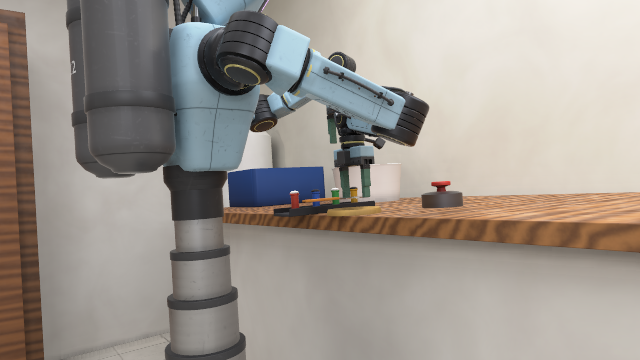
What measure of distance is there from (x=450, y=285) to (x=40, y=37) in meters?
2.82

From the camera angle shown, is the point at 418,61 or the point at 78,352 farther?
the point at 78,352

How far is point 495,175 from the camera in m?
1.72

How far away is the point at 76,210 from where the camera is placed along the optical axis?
8.815 feet

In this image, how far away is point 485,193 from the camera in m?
1.76

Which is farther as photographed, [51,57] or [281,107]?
[51,57]

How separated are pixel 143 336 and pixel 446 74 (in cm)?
249.7

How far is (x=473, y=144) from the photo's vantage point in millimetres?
1791

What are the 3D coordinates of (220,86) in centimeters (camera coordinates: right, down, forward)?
(-18.0, -16.9, 78.1)

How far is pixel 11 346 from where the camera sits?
193.9 cm

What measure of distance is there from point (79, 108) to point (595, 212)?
0.97 m

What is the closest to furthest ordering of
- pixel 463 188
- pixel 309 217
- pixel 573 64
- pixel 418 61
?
pixel 309 217
pixel 573 64
pixel 463 188
pixel 418 61

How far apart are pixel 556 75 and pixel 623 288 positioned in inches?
42.32

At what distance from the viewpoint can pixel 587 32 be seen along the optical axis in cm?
143.0

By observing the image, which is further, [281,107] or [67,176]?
[67,176]

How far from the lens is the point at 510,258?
0.80 metres

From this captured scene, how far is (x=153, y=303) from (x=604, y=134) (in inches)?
107.87

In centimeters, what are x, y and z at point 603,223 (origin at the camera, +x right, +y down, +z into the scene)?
(40.6, 6.2, 62.0)

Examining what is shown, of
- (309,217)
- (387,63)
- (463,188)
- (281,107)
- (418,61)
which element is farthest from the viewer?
(387,63)

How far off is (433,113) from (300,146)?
42.49 inches

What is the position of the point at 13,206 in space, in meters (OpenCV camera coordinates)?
(-1.395, 0.121, 1.969)

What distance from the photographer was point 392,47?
83.84 inches

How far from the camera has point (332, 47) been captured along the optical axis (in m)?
2.50
